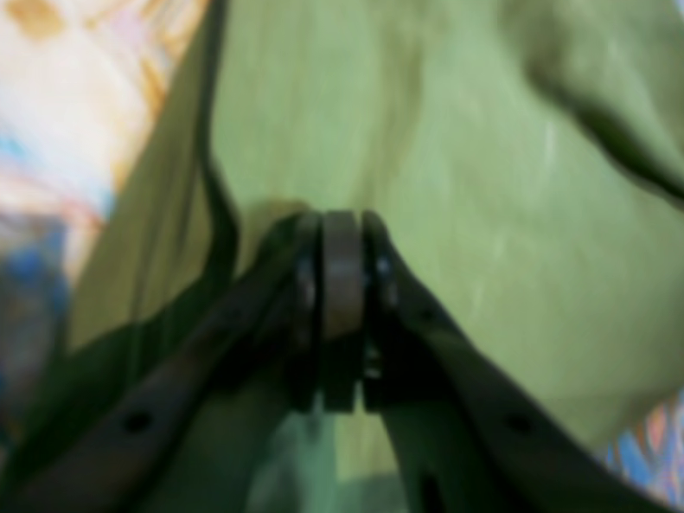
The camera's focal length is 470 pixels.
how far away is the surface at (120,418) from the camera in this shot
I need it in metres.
0.063 metres
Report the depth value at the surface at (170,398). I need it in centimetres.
6.6 centimetres
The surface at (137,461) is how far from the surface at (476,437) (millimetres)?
44 millimetres
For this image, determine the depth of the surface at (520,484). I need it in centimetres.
5.5 centimetres
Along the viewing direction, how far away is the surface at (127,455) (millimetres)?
58 millimetres
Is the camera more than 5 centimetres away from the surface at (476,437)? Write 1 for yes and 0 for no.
1
